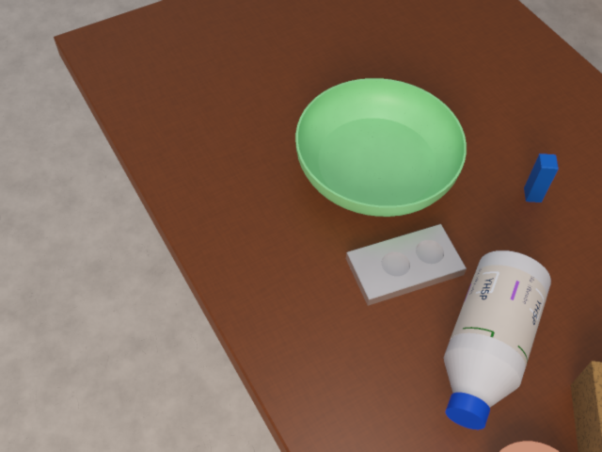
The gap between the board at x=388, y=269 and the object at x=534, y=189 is 9 cm.
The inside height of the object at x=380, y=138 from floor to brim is 3 cm.
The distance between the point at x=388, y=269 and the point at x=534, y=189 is 16 cm.
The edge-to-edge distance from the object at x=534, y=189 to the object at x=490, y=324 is 10 cm.
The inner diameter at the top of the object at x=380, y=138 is 15 cm.
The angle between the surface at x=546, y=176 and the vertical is 0 deg.
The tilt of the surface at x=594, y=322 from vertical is 90 deg.
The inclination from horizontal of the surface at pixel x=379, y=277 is 0 deg.
